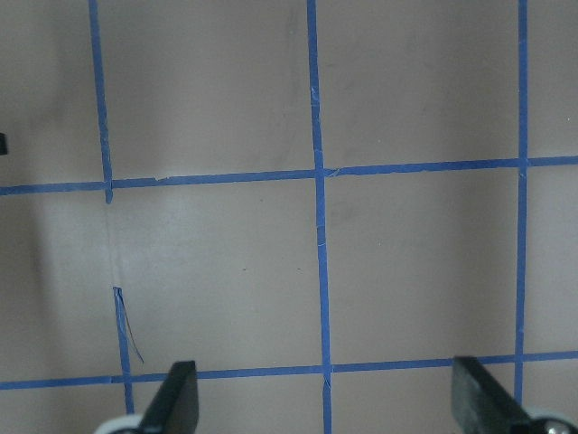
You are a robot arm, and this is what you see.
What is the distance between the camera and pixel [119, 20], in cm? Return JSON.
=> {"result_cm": 46.7}
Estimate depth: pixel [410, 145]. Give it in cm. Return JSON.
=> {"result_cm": 48.6}
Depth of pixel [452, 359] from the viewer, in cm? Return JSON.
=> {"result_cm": 51.7}
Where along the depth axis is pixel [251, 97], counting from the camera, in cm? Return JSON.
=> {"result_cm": 47.8}
